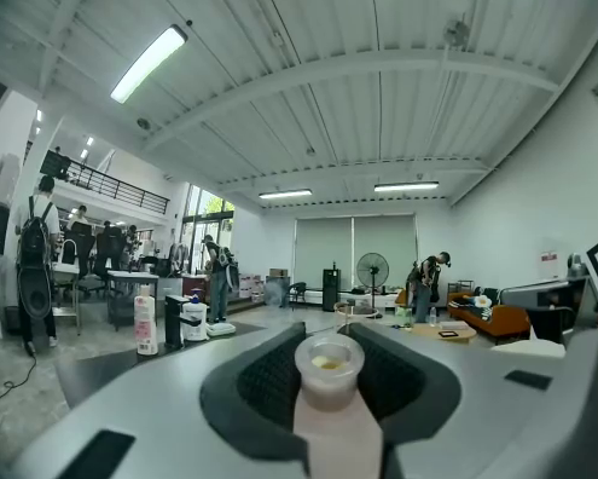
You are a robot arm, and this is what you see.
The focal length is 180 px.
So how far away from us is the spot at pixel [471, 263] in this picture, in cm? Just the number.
336.4

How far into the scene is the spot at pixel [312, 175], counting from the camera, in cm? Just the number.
363.8

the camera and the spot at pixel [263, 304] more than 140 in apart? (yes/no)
yes

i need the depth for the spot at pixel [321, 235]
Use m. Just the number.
5.875

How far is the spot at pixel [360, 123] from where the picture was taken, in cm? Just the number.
221.3

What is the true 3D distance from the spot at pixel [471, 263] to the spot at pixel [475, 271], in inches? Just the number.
10.5

